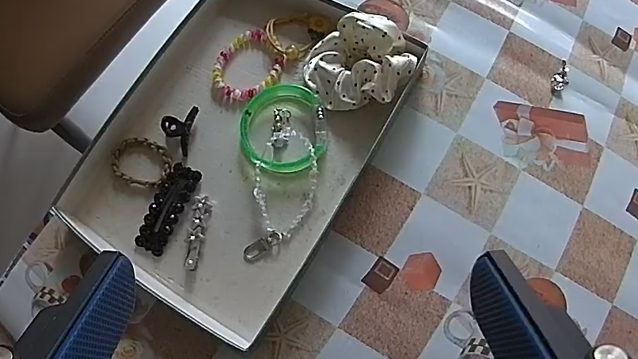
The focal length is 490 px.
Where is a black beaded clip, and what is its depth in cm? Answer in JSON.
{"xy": [175, 190], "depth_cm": 40.1}
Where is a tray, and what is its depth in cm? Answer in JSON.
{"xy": [232, 298], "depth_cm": 37.1}
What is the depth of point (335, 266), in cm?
37.8
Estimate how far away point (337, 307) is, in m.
0.364
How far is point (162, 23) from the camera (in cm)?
120.0
